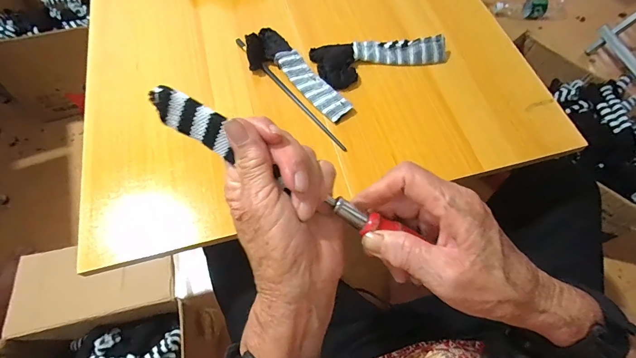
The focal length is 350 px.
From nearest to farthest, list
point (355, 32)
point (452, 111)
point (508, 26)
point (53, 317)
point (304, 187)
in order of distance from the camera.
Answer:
1. point (304, 187)
2. point (452, 111)
3. point (355, 32)
4. point (53, 317)
5. point (508, 26)

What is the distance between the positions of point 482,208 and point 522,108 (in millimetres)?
301

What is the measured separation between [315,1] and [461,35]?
228 mm

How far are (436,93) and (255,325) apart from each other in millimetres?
370

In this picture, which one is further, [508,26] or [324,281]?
[508,26]

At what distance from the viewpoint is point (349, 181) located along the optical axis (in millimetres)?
401

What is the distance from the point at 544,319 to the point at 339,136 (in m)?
0.279

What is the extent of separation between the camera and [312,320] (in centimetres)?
22.9

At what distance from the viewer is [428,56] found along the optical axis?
476 millimetres

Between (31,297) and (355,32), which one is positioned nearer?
(355,32)

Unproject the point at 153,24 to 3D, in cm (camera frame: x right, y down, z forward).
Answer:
(-25.0, -23.5, 52.8)

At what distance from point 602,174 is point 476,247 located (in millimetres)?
835

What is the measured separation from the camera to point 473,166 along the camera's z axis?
0.409m

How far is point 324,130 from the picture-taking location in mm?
434

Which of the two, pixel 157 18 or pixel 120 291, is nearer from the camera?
pixel 157 18

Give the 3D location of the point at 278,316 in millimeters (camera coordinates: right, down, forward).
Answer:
(-25, 88, 220)

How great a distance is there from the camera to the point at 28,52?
919mm

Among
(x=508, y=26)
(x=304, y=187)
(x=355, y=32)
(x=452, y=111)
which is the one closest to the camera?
(x=304, y=187)

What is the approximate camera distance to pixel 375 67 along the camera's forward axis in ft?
1.563

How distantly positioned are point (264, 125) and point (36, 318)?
0.634 metres

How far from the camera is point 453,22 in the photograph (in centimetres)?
51.4

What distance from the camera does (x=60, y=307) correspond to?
1.946 ft

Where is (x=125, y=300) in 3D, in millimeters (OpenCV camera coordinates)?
(-331, 208, 594)
